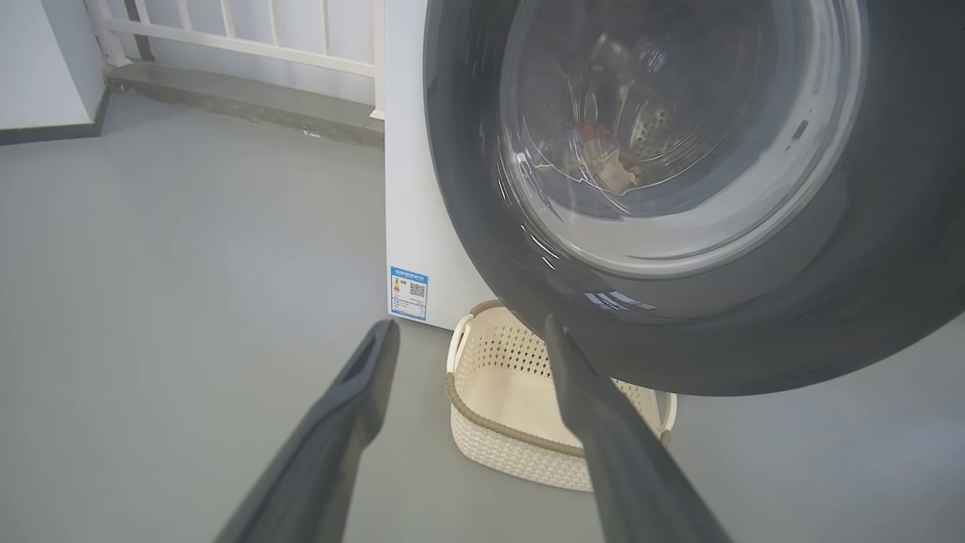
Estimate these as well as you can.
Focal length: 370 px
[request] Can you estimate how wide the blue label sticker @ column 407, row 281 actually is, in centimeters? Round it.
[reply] 6 cm
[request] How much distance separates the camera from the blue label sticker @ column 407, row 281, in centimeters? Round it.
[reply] 60 cm
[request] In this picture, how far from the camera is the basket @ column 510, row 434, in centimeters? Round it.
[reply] 39 cm
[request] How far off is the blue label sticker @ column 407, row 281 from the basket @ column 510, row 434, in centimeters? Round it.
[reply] 30 cm
